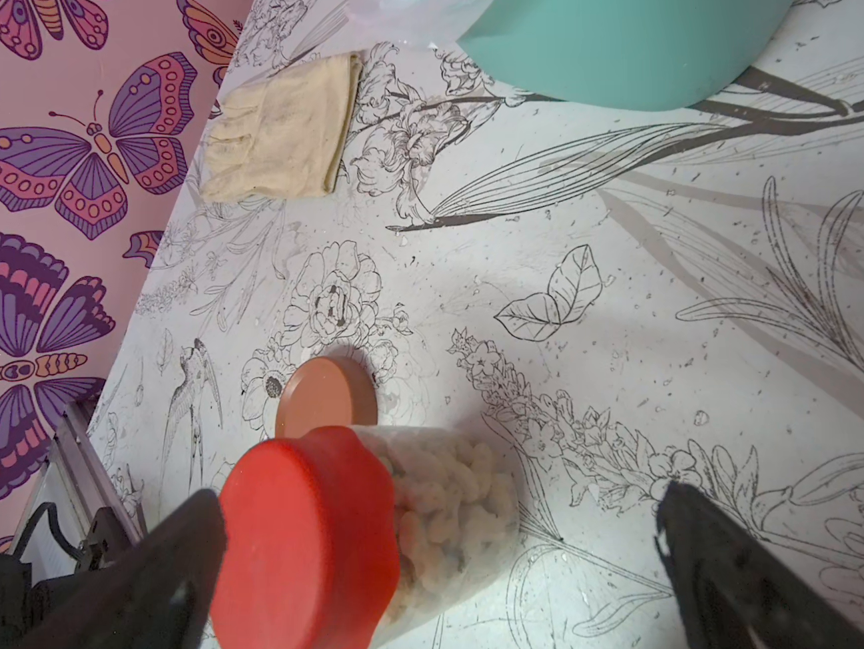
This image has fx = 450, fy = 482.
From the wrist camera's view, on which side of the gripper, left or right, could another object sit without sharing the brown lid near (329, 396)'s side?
right

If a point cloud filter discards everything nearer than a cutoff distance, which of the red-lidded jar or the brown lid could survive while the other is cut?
the brown lid

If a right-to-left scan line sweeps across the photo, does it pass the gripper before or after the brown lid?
before

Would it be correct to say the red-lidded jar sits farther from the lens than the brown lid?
no

